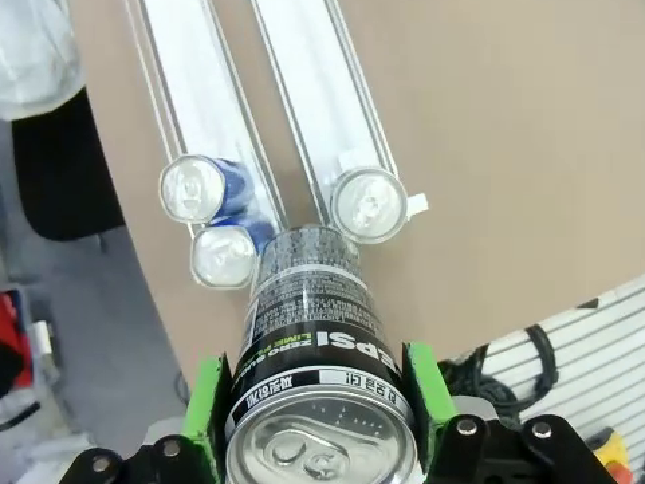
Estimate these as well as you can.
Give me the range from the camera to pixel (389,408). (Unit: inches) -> Approximately 5 in.
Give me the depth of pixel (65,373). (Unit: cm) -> That's 145 cm.
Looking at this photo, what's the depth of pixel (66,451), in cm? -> I'd say 147 cm.
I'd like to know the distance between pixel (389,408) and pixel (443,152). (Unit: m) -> Approximately 0.40 m.
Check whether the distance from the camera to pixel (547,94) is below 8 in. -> No.
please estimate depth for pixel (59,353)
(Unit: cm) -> It's roughly 145 cm from the lens.
